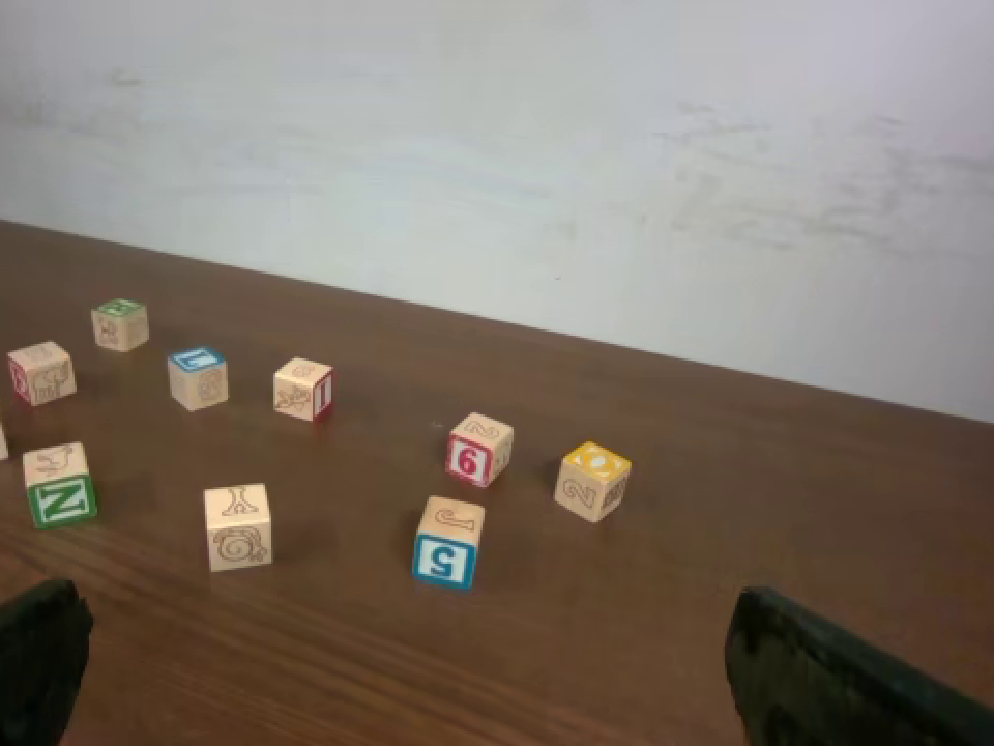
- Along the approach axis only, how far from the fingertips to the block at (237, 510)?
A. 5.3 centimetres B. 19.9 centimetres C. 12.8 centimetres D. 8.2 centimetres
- B
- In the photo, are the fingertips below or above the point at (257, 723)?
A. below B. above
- B
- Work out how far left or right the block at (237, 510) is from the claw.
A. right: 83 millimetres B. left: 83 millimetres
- B
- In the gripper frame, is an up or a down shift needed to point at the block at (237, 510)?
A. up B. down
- B
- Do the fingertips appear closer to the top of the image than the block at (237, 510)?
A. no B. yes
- A
